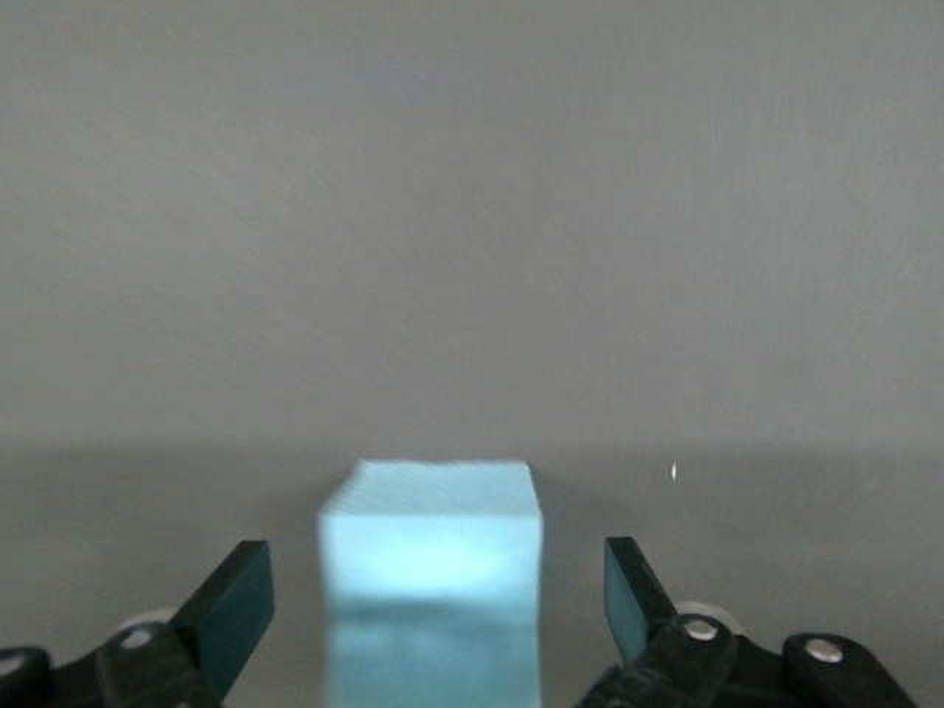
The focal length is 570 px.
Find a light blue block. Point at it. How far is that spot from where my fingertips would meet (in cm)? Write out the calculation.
Where the fingertips would meet: at (440, 576), depth ≈ 16.4 cm
Light blue block: at (431, 546), depth ≈ 15.3 cm
Ahead = object depth − fingertip depth = 15.3 − 16.4 = -1.1 cm
Right of the fingertips ≈ -0.2 cm
Down from the fingertips ≈ -1.2 cm
Total distance = √(ahead² + right² + down²) = √((-1.1)² + (-0.2)² + (-1.2)²) = 1.6 cm
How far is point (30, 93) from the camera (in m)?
0.204
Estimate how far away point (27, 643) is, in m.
0.216
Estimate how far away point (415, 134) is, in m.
0.205
